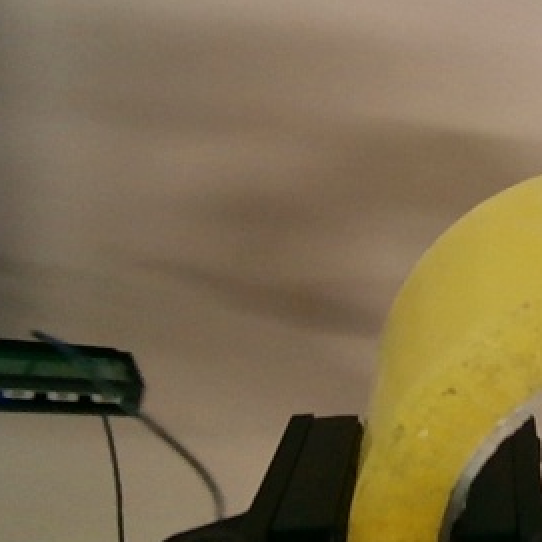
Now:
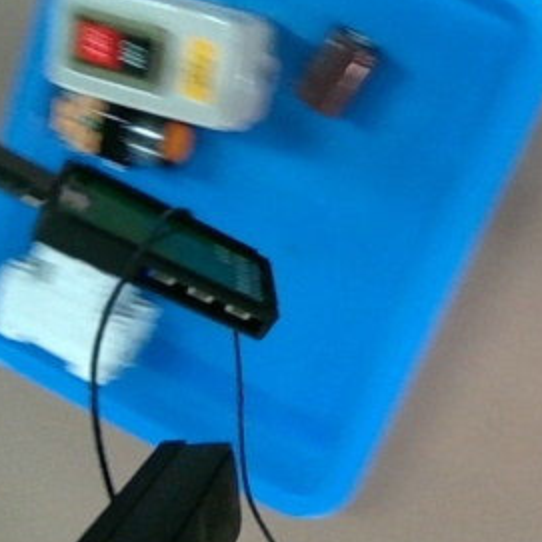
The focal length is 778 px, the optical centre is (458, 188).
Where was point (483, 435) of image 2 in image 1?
[100, 136]
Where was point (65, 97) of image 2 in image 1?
out of view
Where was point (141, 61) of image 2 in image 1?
out of view
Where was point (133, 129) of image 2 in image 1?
out of view
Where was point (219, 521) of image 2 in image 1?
on the gripper
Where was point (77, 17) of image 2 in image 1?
out of view
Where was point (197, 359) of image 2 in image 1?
out of view
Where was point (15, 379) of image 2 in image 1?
out of view
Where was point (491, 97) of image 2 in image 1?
out of view
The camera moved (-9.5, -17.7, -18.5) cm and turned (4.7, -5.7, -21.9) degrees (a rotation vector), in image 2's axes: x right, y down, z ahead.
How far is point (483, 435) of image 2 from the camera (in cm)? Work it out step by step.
Same point in image 1: (100, 136)
Lens distortion: small
Without the rotation = (100, 136) rotated by (-4.7, 5.7, 21.9) degrees = (222, 90)
Disparity in y = 90 - 435 = -345 px
Pixels from centre = 90 - 188 = -98 px
Depth = (focal length * move down - pixels from centre * move ahead) / disparity = (778 * (-17.7) - (-98) * (-18.5)) / (-345) = (-13770.6 - 1813) / (-345) = -15583.6 / (-345) = 45.2 cm
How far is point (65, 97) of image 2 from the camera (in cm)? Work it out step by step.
Same point in image 1: out of view, so can't triangulate
Estimated depth: about 41.8 cm
